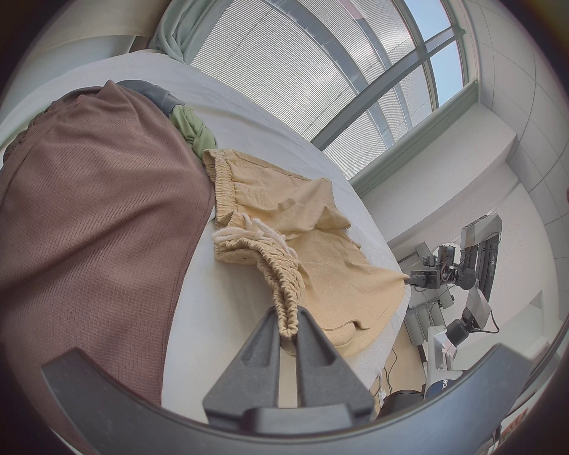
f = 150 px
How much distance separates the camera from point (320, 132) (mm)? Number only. 1384
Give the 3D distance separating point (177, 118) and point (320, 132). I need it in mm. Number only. 1541
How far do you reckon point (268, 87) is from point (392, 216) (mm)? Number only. 2021
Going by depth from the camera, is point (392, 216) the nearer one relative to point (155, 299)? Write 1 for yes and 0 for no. 0
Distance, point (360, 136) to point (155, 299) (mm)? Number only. 1918
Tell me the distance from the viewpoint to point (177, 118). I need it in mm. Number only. 180
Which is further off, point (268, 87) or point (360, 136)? point (360, 136)
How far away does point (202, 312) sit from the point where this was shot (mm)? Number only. 124
